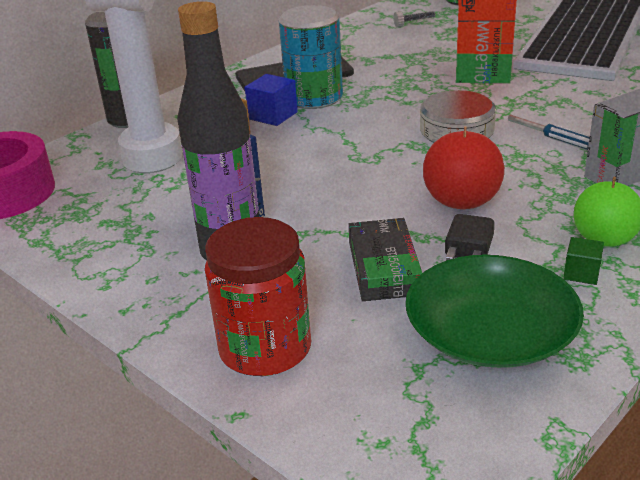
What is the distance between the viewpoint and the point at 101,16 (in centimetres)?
95.3

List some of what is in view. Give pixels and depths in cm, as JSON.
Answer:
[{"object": "bottle", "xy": [213, 129], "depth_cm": 67.8}, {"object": "bowl", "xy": [494, 310], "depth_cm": 67.3}]

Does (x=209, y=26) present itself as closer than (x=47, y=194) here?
Yes

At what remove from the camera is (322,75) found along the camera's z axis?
0.998m

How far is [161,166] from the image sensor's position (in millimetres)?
905

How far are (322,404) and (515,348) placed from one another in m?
0.157

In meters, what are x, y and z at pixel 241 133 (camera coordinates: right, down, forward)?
(-0.067, -0.091, 0.696)

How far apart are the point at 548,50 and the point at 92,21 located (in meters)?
0.588

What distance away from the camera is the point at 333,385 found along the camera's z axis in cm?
61.7

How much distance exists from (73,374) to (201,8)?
0.756m

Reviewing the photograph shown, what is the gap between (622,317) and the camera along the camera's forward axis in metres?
0.662

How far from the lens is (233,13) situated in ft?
4.002

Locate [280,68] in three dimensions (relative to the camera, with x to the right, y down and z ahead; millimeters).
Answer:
(-54, -235, 1120)

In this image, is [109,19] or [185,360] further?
[109,19]

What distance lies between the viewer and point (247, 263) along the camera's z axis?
57.3 cm

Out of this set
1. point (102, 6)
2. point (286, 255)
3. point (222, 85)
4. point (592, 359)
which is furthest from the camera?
point (102, 6)

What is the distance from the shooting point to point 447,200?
2.578 ft

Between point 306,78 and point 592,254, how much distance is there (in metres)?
0.447
